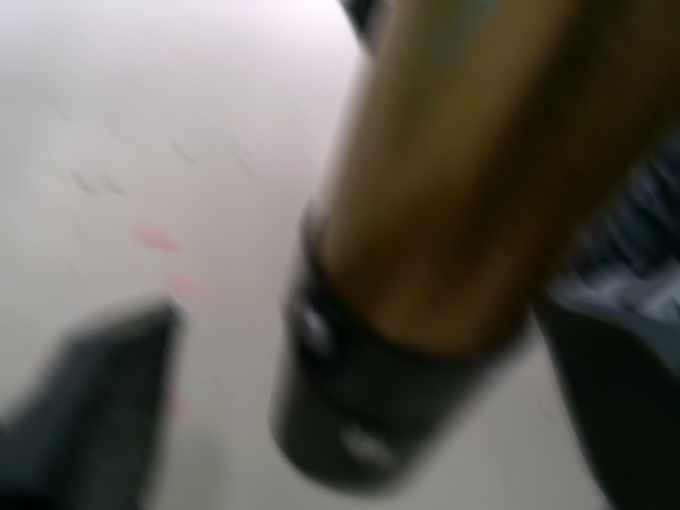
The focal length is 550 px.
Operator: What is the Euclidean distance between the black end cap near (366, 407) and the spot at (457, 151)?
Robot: About 4.0 cm.
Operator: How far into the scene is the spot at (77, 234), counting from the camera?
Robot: 14.9 cm or so.
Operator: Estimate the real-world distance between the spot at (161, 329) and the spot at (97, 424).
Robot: They're about 2.3 cm apart.
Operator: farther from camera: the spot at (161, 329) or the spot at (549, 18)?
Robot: The spot at (161, 329) lies farther out.
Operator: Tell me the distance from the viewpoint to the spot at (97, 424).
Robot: 6.5 cm.
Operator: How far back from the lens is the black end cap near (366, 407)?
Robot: Roughly 8.3 cm from the viewpoint.
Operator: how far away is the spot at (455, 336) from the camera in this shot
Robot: The spot at (455, 336) sits about 7.8 cm away.
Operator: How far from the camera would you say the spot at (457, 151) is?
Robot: Somewhere near 6.6 cm.
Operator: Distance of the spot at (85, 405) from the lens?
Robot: 6.3 cm.
